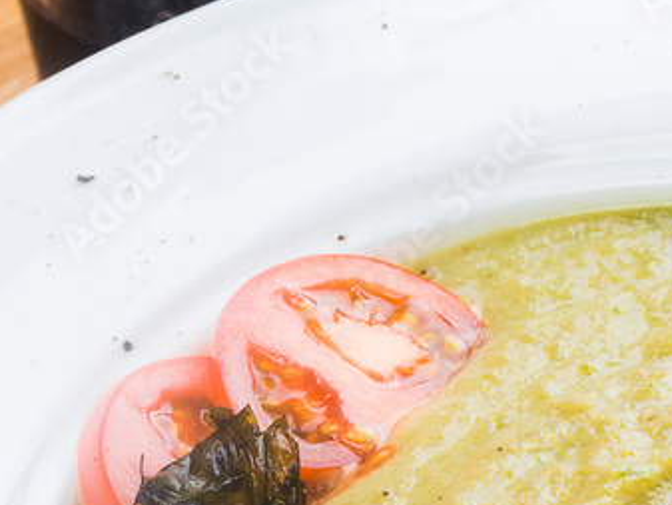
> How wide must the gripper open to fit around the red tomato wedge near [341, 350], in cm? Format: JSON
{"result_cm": 4.2}
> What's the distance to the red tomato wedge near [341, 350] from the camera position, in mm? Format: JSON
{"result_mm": 464}
